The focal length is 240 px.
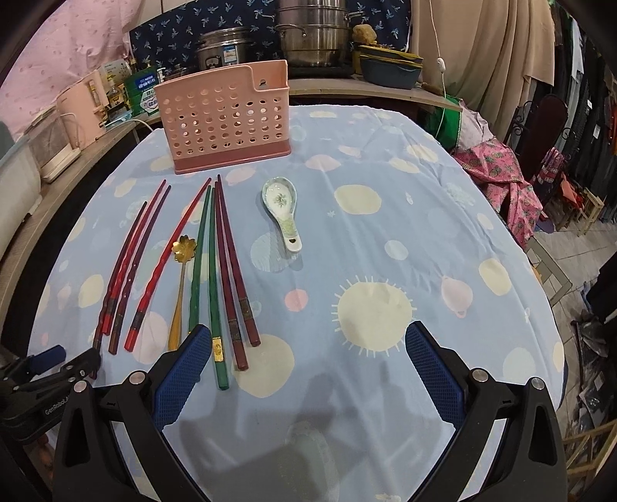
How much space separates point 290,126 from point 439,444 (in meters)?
0.496

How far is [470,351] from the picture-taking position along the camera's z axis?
0.155 metres

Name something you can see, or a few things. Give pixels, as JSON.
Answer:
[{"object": "rice cooker", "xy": [225, 49]}]

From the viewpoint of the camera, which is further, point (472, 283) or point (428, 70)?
point (428, 70)

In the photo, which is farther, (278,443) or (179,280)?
(179,280)

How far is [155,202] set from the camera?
10.64 inches

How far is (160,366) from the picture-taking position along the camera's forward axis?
71 mm

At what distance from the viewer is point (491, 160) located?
65.3cm

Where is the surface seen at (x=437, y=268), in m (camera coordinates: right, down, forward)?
(0.121, 0.008, 0.205)

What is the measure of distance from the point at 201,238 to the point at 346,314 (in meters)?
0.161

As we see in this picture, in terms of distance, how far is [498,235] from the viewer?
9.19 inches

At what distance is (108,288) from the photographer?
0.188 meters

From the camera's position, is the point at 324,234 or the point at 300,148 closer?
the point at 324,234

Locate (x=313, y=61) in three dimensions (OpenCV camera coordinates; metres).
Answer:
(0.012, -0.712, 0.641)

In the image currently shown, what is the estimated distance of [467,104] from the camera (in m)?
0.887

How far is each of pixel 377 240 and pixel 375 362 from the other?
4.55 inches

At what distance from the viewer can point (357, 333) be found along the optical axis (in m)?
0.171

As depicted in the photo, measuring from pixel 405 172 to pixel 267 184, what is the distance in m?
0.192
